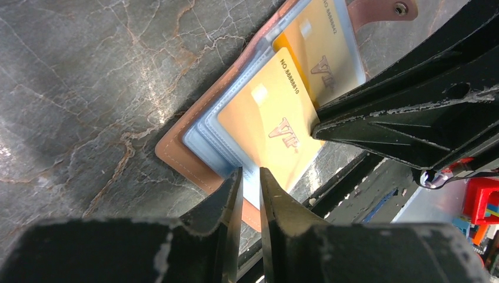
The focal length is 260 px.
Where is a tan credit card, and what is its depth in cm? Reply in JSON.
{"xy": [267, 117], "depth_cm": 14.8}
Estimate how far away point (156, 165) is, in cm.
12.6
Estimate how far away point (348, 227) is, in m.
0.033
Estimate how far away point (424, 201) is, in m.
0.437
